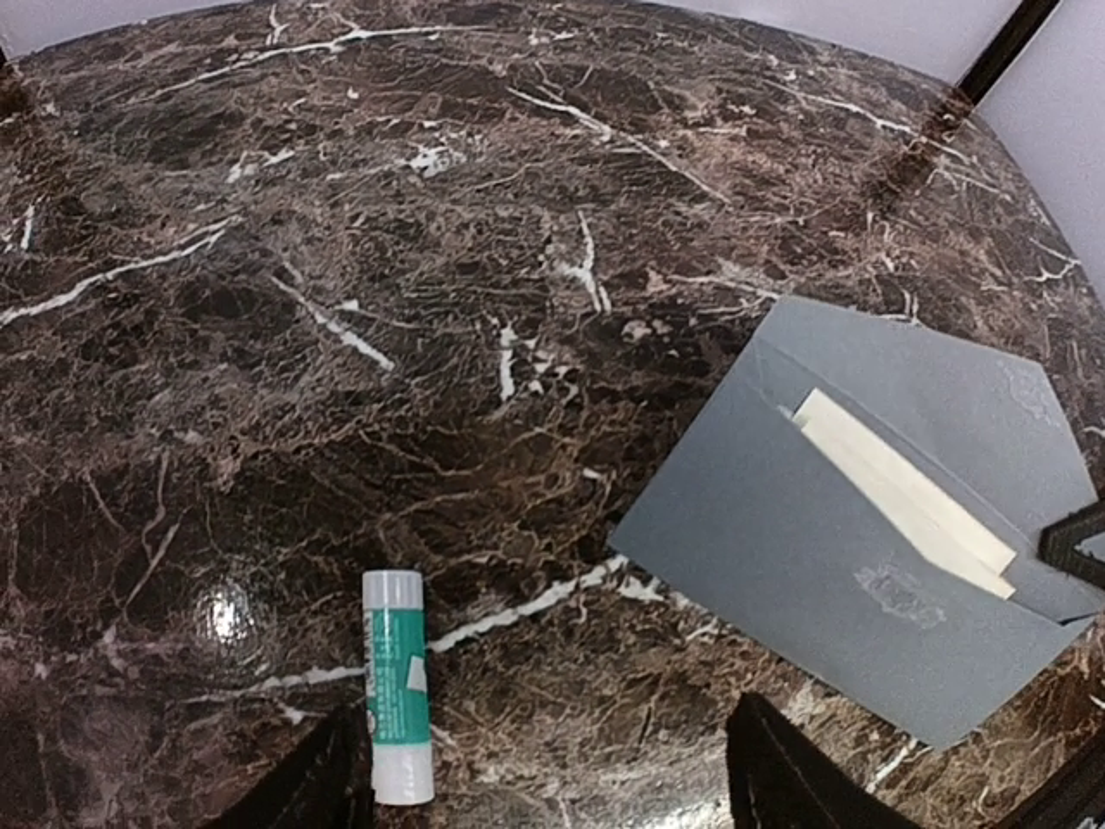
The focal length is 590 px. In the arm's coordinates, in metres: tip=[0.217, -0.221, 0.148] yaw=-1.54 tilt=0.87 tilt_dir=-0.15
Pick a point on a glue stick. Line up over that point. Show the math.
Glue stick: pixel (397, 689)
Where the gripper would land: (478, 697)
Gap right in the image ≈ -0.031 m
Gap up in the image ≈ 0.003 m
Image right, in the arm's axes = (cos(yaw), sin(yaw)) = (cos(-1.54), sin(-1.54)) = (0.031, -1.000)
Image up, in the arm's axes = (-sin(yaw), cos(yaw)) = (1.000, 0.031)
Move = gap right × image right + gap up × image up = -0.031 × (0.031, -1.000) + 0.003 × (1.000, 0.031) = (0.002, 0.031) m
Goal = tip + move = (0.217, -0.221) + (0.002, 0.031) = (0.219, -0.190) m
Length of the move = √(0.002² + 0.031²) = 0.031 m
Lined up before moving (within 0.02 m)? 0.031 ≥ 0.02, so no
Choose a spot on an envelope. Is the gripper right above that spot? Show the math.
Envelope: pixel (812, 553)
Where the gripper would land: (478, 697)
Gap right in the image ≈ 0.139 m
Gap up in the image ≈ 0.053 m
Image right, in the arm's axes = (cos(yaw), sin(yaw)) = (cos(-1.54), sin(-1.54)) = (0.031, -1.000)
Image up, in the arm's axes = (-sin(yaw), cos(yaw)) = (1.000, 0.031)
Move = gap right × image right + gap up × image up = 0.139 × (0.031, -1.000) + 0.053 × (1.000, 0.031) = (0.057, -0.137) m
Goal = tip + move = (0.217, -0.221) + (0.057, -0.137) = (0.274, -0.358) m
Length of the move = √(0.057² + (-0.137)²) = 0.148 m
Lined up (within 0.02 m)? 0.148 ≥ 0.02, so no
